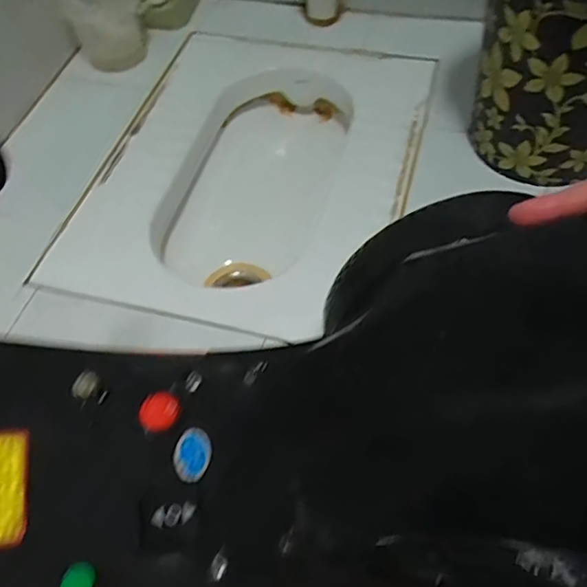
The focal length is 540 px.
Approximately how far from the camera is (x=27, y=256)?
2.686ft

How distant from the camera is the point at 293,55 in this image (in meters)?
0.882

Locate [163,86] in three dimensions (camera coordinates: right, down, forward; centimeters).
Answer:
(-20.9, -33.5, 88.0)

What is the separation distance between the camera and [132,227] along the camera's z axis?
28.54 inches

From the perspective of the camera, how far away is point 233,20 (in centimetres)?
100.5

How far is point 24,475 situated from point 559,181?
0.706m

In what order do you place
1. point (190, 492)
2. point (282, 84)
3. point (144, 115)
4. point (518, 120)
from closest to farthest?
point (190, 492)
point (518, 120)
point (144, 115)
point (282, 84)

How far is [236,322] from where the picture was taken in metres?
0.640

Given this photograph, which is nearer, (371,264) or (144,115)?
(371,264)

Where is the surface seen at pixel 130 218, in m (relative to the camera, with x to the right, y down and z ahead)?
(-0.219, -0.101, 0.732)

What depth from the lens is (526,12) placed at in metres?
0.540

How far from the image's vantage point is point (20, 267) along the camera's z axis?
815 millimetres

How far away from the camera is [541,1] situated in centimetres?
49.9

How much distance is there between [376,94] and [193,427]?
745mm

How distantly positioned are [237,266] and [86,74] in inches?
16.24

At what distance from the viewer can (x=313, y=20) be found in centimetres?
97.6

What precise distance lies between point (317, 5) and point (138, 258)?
562 mm

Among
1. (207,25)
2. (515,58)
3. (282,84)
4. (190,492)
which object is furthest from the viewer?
(207,25)

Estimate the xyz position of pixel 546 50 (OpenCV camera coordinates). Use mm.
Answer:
(257, -247, 554)

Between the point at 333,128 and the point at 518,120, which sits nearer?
the point at 518,120

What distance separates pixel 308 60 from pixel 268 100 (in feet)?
0.438

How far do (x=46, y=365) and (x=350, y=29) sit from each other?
91.1 cm

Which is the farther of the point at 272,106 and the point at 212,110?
the point at 272,106
